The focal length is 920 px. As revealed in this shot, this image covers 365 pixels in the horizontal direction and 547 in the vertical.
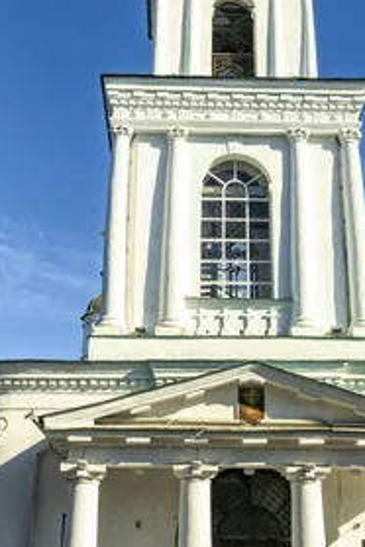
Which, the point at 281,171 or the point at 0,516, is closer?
the point at 0,516

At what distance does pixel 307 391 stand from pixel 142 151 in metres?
8.40

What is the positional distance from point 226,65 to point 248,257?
21.3ft

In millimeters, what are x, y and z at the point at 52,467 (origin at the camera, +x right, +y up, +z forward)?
(-2585, -3849, 19061)

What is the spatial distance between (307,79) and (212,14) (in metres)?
4.08

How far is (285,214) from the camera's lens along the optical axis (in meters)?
22.3

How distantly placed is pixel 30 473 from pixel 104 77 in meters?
9.69

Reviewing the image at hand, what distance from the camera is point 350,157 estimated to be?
892 inches

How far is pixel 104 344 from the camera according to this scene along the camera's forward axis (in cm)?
2033

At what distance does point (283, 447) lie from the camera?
16.6 metres

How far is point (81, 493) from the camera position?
1656 centimetres

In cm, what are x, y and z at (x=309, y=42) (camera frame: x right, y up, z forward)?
(342, 627, 2438)

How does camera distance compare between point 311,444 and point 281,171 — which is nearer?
point 311,444

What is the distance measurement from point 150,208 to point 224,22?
7.10 metres

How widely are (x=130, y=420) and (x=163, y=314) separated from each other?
440cm

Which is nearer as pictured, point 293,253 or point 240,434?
point 240,434

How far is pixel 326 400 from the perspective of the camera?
16971 mm

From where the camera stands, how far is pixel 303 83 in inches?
907

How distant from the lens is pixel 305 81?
75.4 feet

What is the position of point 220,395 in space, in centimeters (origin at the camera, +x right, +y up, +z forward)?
(72, -225, 1744)

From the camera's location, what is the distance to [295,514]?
16.4 meters
